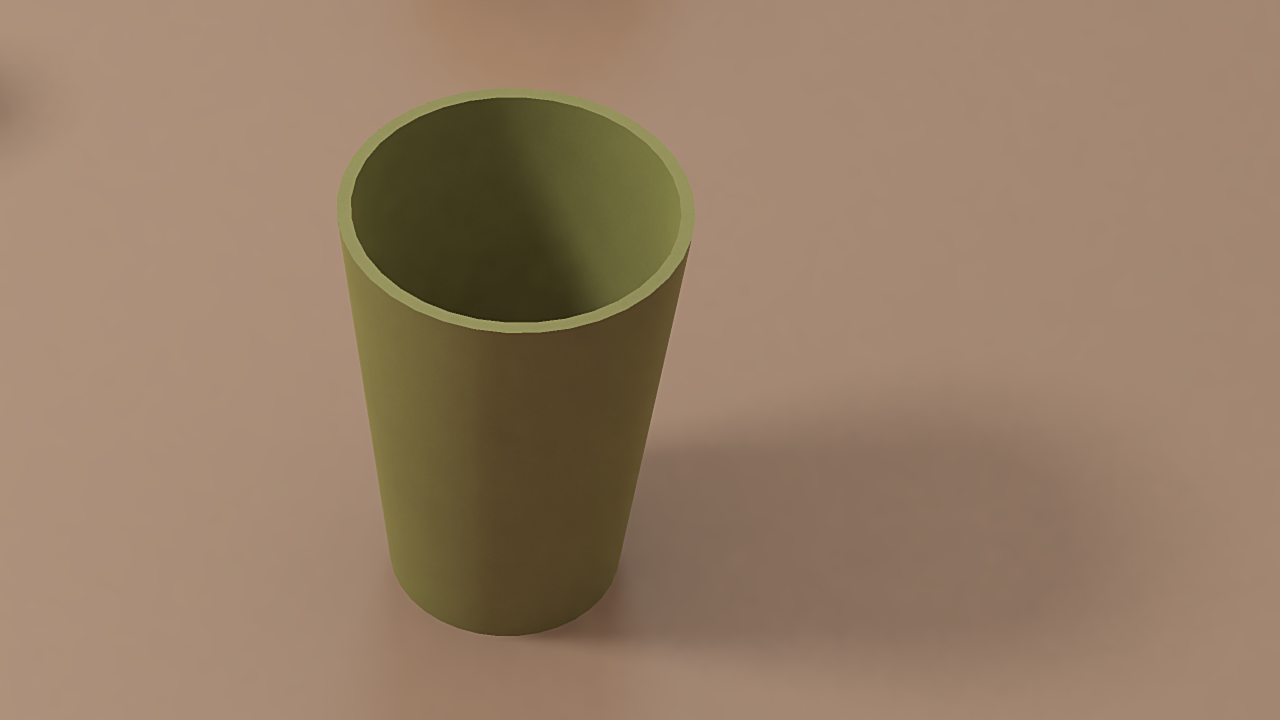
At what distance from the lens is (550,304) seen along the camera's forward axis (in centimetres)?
89.9

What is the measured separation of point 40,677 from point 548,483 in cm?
12.6

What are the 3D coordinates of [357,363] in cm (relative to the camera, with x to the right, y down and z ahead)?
(-6.9, 0.1, 95.7)

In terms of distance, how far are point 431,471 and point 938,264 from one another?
0.614 ft

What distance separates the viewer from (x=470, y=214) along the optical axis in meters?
0.882

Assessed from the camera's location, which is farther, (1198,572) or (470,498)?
(1198,572)

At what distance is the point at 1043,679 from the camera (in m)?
0.896

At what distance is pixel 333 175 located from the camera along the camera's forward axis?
1.004 m

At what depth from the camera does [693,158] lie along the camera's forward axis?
1.015m

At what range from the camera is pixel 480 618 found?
89.3cm

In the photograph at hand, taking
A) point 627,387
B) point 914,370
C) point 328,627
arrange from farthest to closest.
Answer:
point 914,370 > point 328,627 > point 627,387

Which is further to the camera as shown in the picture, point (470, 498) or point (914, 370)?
point (914, 370)

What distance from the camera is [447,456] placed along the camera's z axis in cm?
84.9

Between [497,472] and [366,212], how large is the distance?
0.208 ft

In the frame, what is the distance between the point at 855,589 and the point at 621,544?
0.056m

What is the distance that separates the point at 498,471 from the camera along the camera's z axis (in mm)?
849

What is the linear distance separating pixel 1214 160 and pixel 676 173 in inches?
8.88

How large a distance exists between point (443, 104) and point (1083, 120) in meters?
0.234

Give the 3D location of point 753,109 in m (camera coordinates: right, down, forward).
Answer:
(0.030, -0.066, 1.029)

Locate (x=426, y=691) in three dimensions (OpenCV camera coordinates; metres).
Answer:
(-0.048, 0.075, 0.885)

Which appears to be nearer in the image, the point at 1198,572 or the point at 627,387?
the point at 627,387

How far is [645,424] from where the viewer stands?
0.868 meters

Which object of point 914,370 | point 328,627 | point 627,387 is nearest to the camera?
point 627,387
